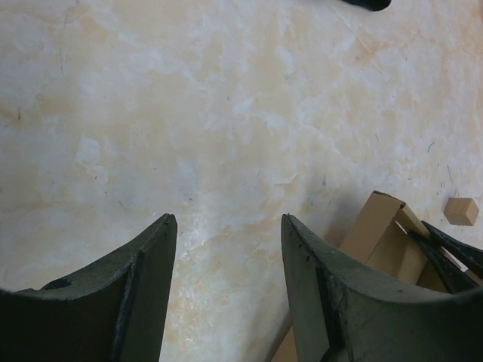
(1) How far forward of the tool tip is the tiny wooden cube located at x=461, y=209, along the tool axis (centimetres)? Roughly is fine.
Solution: Looks like 14 centimetres.
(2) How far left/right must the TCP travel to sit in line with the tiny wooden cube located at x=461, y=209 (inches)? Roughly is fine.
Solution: Just about 11 inches to the right.
